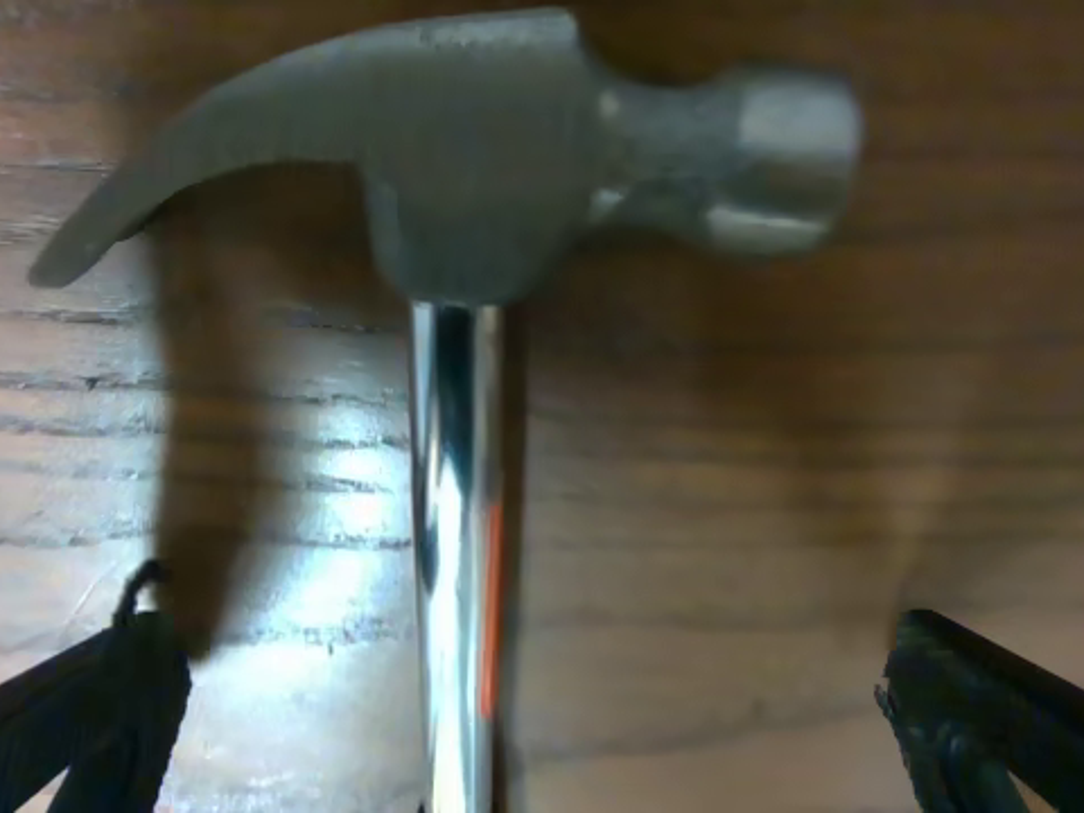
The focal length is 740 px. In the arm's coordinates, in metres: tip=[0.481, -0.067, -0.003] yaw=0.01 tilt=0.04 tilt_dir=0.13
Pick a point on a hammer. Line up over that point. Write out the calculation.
Hammer: pixel (518, 150)
Going straight down, the gripper lands at: (525, 642)
Error right in the picture ≈ -0.001 m
Error up in the picture ≈ 0.066 m
Picture right, in the arm's axes = (cos(yaw), sin(yaw)) = (cos(0.01), sin(0.01)) = (1.000, 0.010)
Picture up, in the arm's axes = (-sin(yaw), cos(yaw)) = (-0.010, 1.000)
Move = error right × picture right + error up × picture up = -0.001 × (1.000, 0.010) + 0.066 × (-0.010, 1.000) = (-0.002, 0.066) m
Goal = tip + move = (0.481, -0.067) + (-0.002, 0.066) = (0.479, -0.001) m
Distance to move = √((-0.002)² + 0.066²) = 0.066 m
Lined up before the move (within 0.02 m)? 0.066 ≥ 0.02, so no
